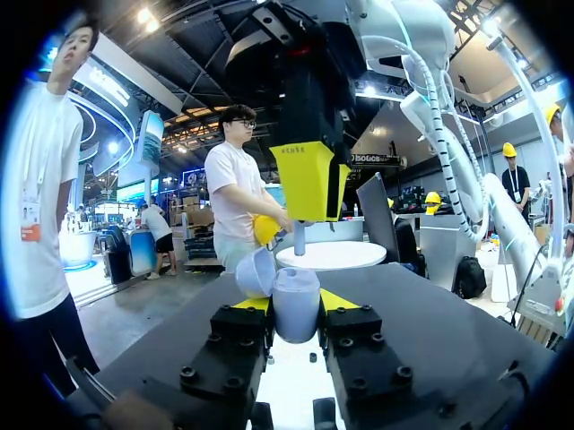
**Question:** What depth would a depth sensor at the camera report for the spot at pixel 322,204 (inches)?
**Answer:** 3.5

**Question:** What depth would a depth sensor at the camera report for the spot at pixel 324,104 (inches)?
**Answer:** 3.5

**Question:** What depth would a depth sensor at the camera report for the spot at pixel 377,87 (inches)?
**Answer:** 110.3

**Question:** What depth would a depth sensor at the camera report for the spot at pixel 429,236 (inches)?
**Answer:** 69.2

